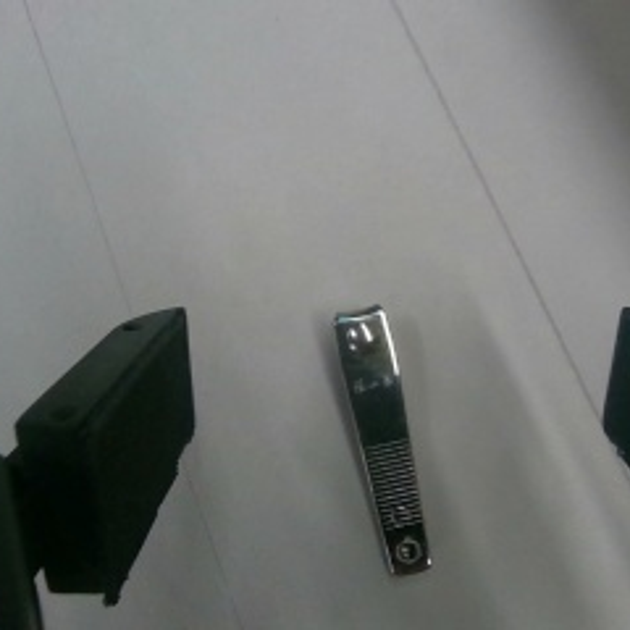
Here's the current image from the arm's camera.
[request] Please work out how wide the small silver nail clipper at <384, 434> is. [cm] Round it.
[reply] Approximately 1 centimetre.
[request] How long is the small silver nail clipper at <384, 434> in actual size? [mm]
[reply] Approximately 57 millimetres.
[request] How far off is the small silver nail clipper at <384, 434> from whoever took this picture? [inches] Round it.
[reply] Approximately 5 inches.
